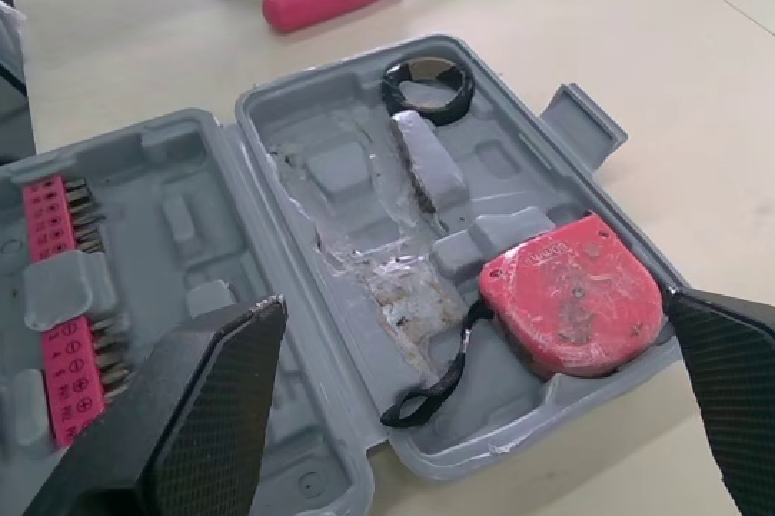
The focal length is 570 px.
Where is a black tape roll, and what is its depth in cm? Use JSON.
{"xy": [428, 69], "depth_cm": 28.9}
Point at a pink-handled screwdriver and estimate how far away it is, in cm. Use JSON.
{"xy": [300, 5], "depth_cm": 32.4}
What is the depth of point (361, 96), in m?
0.29
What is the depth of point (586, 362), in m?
0.18
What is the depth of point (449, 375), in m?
0.19
